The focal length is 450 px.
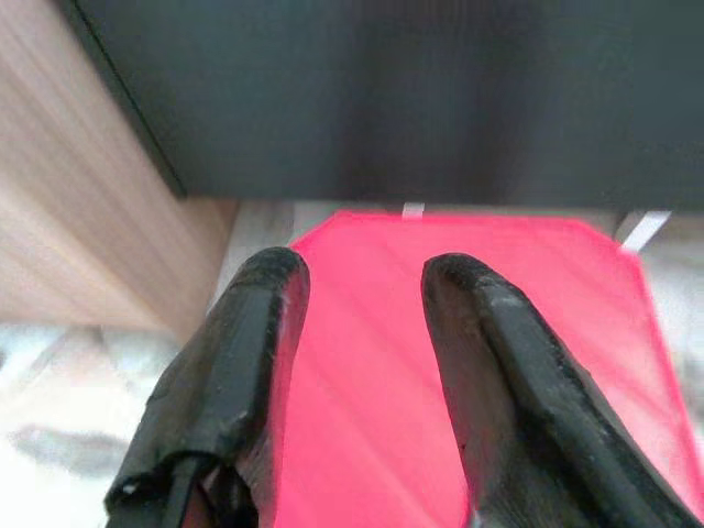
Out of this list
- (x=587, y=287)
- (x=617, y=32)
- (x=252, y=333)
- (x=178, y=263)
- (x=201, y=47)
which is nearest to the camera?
(x=252, y=333)

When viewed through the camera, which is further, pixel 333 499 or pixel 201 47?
pixel 201 47

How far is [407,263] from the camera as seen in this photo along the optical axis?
34.1cm

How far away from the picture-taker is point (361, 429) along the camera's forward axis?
27.2cm

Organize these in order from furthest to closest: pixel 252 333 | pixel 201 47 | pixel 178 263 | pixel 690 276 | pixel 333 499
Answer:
pixel 690 276 > pixel 178 263 > pixel 201 47 > pixel 333 499 > pixel 252 333

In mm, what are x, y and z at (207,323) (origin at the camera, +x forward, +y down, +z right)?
(67, 10, -22)

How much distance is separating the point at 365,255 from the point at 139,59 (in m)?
0.349

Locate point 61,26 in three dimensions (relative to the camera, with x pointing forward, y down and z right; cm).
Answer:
(44.1, -23.2, -28.9)

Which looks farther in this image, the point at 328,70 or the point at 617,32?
the point at 328,70

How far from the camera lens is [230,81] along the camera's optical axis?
49.1cm

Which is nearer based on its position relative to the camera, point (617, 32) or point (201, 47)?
point (617, 32)

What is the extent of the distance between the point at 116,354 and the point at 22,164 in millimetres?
494

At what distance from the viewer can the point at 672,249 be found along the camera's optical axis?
0.858 meters

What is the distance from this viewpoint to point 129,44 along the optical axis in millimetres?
464

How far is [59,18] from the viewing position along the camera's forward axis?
43.9 cm

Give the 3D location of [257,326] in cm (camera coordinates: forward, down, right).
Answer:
(6.4, 1.0, -1.3)

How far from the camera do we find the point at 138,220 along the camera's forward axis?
1.883 ft

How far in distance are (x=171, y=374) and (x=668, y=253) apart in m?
1.019

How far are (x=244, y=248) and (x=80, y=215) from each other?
44.4 centimetres

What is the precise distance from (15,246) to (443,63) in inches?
20.33

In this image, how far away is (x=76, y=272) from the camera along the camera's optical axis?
55.2 centimetres

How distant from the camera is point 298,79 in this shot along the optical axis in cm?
47.9

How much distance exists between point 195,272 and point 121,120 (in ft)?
0.904
